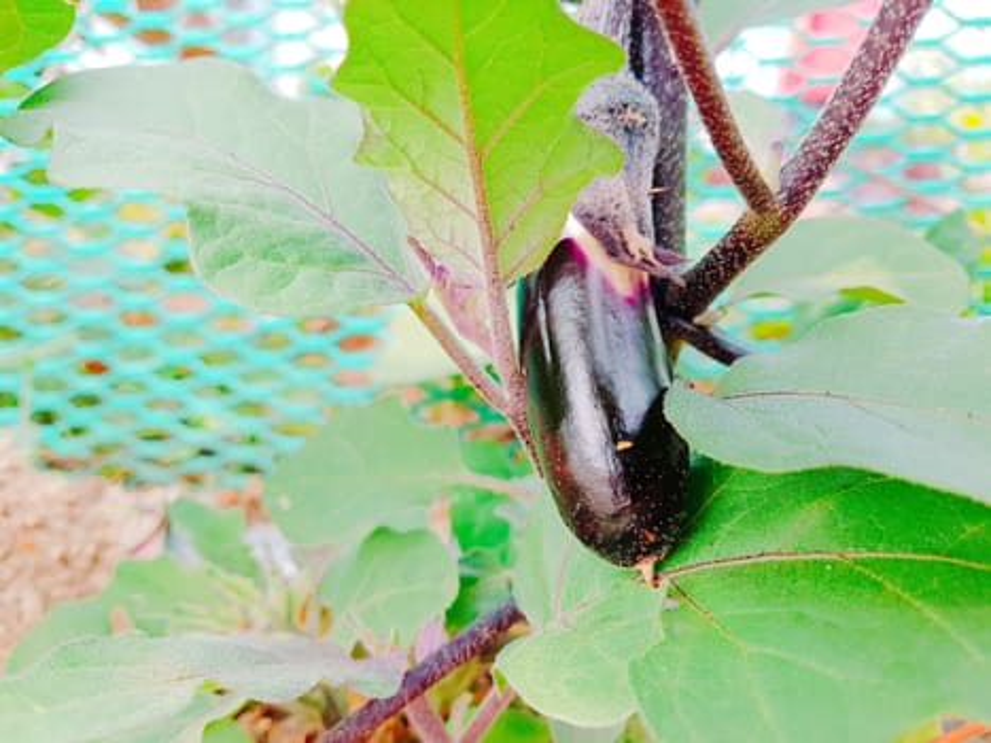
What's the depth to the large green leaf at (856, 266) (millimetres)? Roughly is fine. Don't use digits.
eight hundred forty-four millimetres

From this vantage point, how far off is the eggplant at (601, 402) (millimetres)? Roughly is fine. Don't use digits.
six hundred thirty-three millimetres

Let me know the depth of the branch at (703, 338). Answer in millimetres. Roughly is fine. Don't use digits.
seven hundred seventeen millimetres

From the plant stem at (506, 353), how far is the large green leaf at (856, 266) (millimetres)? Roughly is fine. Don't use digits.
two hundred fifty-seven millimetres

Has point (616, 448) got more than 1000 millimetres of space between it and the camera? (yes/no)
no

